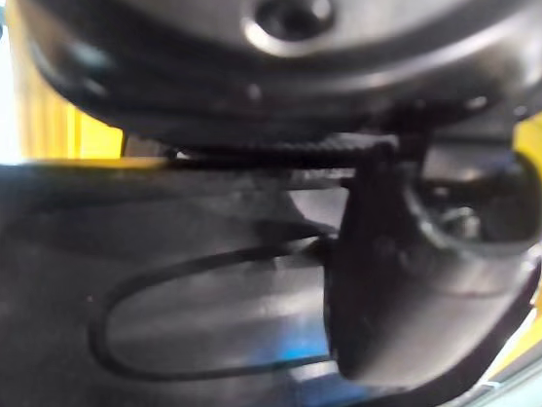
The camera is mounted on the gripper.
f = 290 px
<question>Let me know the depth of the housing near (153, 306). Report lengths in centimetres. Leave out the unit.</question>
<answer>8.3</answer>
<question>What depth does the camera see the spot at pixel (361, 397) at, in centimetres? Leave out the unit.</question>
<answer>11.1</answer>
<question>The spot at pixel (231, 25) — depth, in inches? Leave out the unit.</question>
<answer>1.8</answer>
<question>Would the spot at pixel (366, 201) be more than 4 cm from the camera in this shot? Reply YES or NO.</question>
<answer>YES</answer>
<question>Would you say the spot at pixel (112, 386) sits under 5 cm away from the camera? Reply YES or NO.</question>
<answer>NO</answer>
